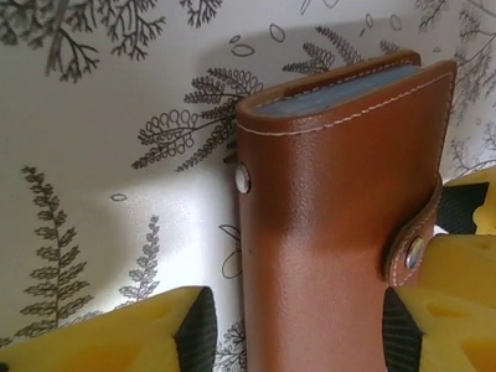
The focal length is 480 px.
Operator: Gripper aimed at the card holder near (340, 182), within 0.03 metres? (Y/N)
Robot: Y.
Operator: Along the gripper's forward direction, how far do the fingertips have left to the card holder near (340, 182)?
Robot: About 0.023 metres.
